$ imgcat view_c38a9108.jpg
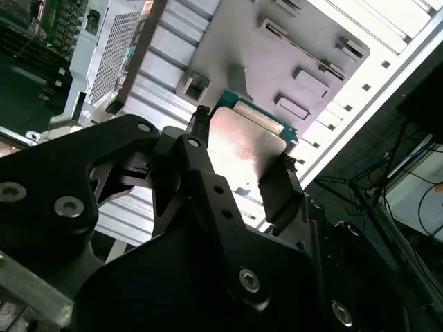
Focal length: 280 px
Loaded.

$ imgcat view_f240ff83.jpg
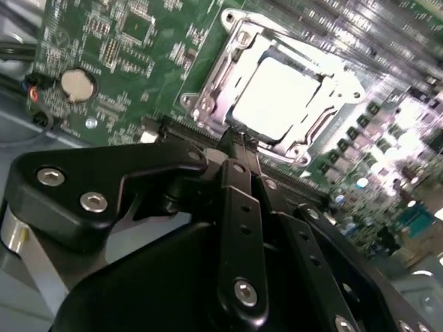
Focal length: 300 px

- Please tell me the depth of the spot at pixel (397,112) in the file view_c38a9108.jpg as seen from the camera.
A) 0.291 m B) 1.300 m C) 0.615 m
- B
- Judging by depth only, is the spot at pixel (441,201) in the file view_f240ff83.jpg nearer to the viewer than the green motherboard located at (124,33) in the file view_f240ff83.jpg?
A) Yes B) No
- B
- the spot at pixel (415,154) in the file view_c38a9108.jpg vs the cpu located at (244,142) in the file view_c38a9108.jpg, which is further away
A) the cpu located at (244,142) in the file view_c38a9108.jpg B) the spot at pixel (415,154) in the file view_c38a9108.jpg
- B
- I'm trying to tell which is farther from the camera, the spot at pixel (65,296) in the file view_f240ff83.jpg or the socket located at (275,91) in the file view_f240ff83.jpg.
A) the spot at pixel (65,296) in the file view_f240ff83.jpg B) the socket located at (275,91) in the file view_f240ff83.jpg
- B
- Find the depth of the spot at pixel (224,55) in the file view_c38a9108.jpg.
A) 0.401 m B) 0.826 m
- A
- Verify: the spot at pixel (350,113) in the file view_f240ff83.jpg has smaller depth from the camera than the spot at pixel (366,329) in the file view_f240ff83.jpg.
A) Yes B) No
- B
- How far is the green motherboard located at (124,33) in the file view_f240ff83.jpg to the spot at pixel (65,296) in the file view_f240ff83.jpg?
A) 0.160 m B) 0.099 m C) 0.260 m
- A
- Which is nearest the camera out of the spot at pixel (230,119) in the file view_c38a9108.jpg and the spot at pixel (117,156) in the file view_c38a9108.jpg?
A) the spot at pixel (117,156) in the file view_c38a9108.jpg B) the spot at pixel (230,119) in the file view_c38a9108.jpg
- A
